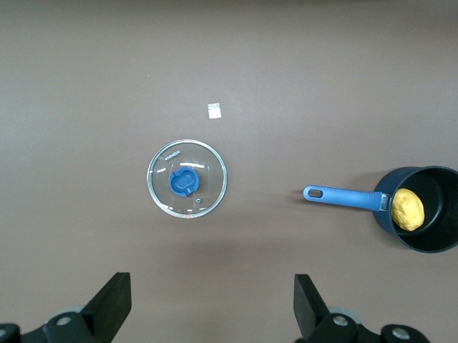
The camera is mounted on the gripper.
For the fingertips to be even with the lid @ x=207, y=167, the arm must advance 0.442 m.
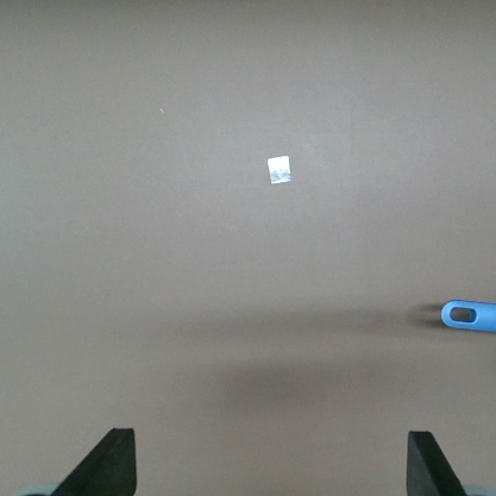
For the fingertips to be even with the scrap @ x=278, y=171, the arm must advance 0.407 m.
